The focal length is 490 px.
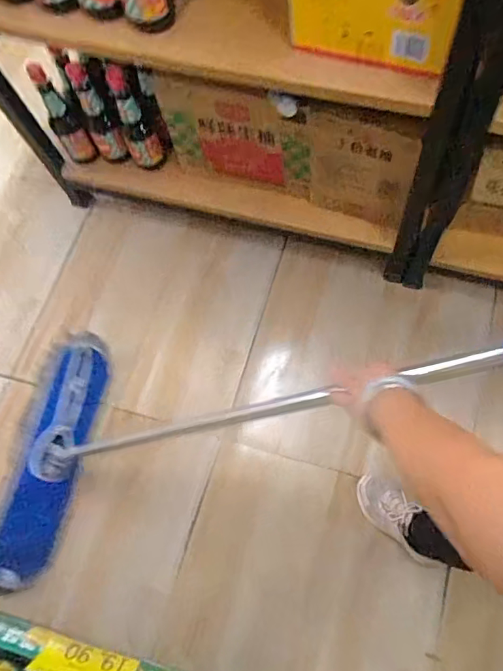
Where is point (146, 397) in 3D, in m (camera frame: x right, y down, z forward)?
(-0.282, 0.172, 1.360)

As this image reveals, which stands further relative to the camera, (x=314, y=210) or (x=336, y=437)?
(x=314, y=210)

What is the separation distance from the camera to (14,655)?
0.979 m

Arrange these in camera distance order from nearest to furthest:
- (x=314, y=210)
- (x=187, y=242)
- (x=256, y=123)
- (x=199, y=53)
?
(x=199, y=53), (x=256, y=123), (x=314, y=210), (x=187, y=242)

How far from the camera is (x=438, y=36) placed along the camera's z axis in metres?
0.741

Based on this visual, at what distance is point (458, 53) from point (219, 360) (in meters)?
0.881

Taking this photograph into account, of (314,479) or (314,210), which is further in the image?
(314,210)

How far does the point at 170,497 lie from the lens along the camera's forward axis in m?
1.223

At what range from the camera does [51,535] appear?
3.973ft

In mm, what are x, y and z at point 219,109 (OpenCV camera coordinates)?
(-67, -511, 1131)

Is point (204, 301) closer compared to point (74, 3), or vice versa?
point (74, 3)

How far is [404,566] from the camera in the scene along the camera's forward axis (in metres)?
1.149

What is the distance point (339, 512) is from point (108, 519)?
564mm

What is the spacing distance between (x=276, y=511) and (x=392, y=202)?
81.5cm

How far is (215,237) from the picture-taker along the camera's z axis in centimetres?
146.4

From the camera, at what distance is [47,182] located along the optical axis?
174.5cm

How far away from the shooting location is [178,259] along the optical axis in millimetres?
1471

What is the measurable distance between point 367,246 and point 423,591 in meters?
0.881

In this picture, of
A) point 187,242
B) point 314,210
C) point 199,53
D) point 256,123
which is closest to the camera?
point 199,53

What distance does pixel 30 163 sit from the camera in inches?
71.14

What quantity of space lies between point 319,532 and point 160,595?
0.404 m

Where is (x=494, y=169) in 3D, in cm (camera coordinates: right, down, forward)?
(50.1, -34.1, 96.8)

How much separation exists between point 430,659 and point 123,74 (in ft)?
4.949
